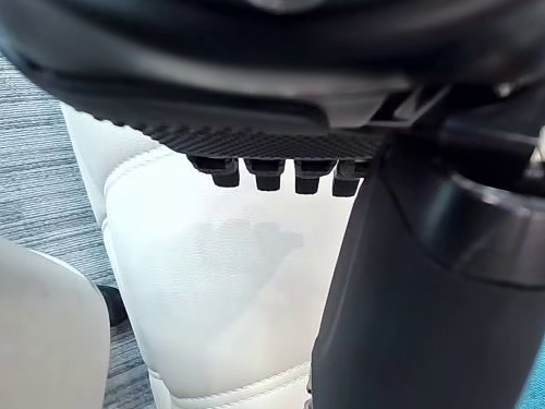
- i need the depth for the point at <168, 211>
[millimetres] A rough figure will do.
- 244 mm
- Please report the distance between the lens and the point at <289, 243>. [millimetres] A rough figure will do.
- 250 mm
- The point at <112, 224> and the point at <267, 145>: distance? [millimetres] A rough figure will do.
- 229 mm
